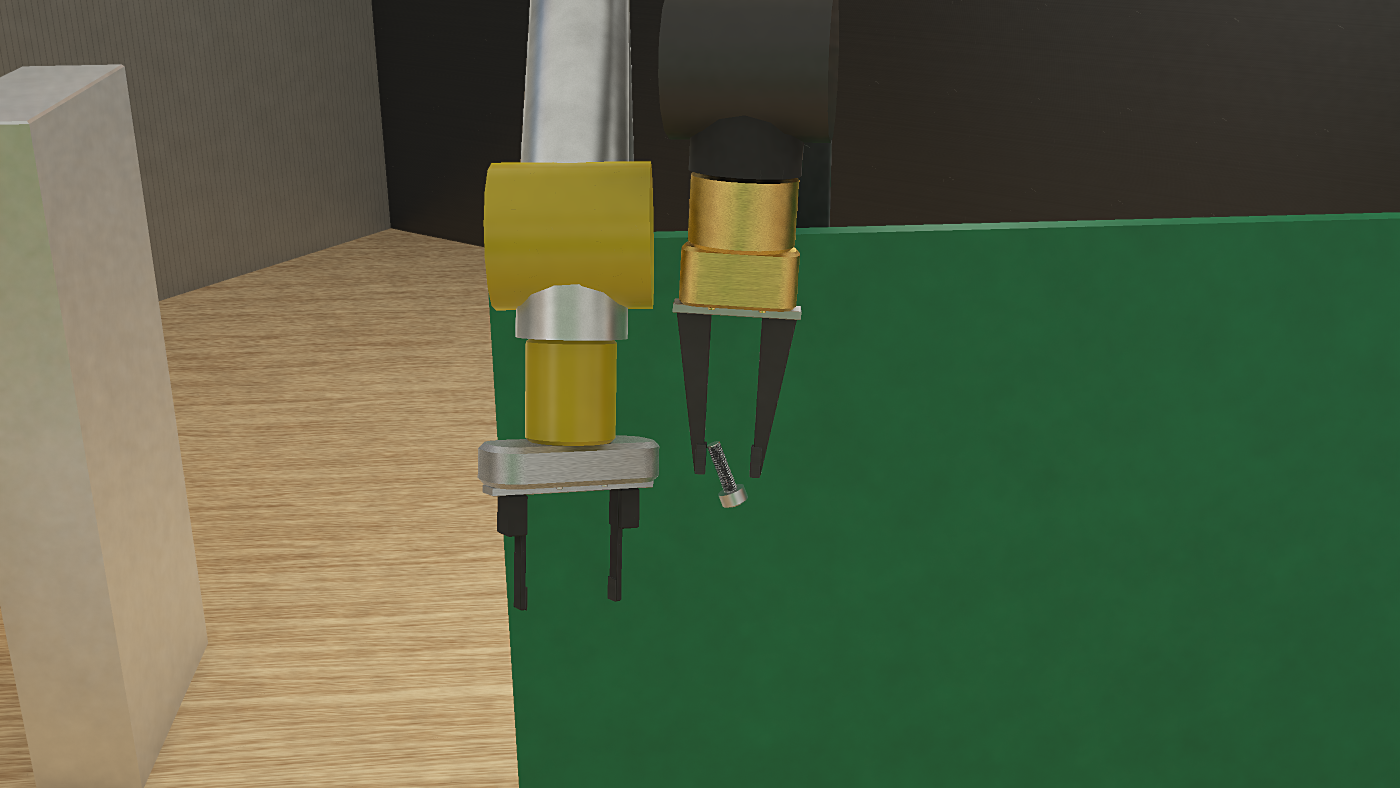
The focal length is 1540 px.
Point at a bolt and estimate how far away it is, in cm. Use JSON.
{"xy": [731, 489], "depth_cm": 106.9}
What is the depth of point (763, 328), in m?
1.040
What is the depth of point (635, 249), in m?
1.011
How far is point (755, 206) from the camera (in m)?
0.988
